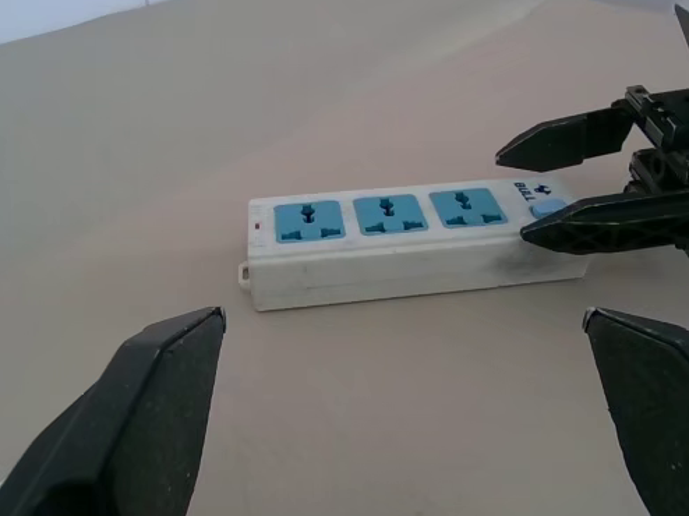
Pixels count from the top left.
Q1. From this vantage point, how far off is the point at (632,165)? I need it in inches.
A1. 11.5

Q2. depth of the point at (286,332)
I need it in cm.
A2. 26.1

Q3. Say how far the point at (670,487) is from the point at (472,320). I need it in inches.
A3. 7.6

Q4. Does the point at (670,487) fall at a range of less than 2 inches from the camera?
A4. no

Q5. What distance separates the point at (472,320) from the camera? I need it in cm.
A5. 26.8

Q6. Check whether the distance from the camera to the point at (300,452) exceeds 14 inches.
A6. no

